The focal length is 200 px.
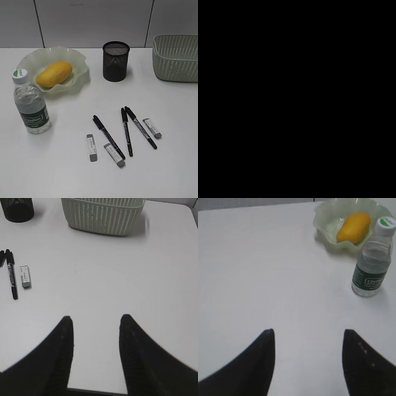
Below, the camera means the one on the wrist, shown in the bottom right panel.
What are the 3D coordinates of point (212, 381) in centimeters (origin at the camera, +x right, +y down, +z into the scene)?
(-2.8, 2.8, 7.1)

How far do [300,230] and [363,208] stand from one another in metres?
0.19

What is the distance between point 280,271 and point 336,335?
20.4 centimetres

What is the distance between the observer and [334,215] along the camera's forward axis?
58.4 cm

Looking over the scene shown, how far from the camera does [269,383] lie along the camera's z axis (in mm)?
110

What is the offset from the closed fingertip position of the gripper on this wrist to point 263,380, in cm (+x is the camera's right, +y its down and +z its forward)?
(-2.2, 1.2, -2.4)

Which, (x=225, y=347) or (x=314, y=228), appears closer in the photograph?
(x=225, y=347)

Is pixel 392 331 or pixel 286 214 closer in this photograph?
pixel 392 331

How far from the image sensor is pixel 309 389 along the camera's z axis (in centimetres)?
33.2

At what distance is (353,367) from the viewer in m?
0.10

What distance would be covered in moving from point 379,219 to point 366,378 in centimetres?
30.1

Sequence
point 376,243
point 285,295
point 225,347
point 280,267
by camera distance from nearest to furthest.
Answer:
point 376,243
point 225,347
point 285,295
point 280,267

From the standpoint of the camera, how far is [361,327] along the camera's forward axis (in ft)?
1.29

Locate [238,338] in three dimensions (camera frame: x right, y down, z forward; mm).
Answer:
(-110, 78, 389)

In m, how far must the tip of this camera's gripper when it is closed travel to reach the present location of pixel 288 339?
0.27

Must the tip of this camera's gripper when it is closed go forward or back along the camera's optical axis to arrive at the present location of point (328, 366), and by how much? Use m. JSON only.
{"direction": "forward", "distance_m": 0.230}

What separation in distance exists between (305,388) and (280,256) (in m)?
0.32

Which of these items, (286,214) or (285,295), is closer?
(285,295)

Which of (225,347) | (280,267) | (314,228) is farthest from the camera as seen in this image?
(314,228)

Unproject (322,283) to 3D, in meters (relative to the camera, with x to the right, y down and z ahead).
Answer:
(0.058, -0.032, 0.461)

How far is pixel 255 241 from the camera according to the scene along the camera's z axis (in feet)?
1.82

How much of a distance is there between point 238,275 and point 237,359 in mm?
421

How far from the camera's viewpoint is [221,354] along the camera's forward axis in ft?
1.22

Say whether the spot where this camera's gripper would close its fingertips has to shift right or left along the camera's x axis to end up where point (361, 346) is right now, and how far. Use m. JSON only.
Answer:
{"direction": "right", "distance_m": 0.024}

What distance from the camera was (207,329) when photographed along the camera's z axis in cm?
40.3

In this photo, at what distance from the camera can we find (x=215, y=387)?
0.220 ft

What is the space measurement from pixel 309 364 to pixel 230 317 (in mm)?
184
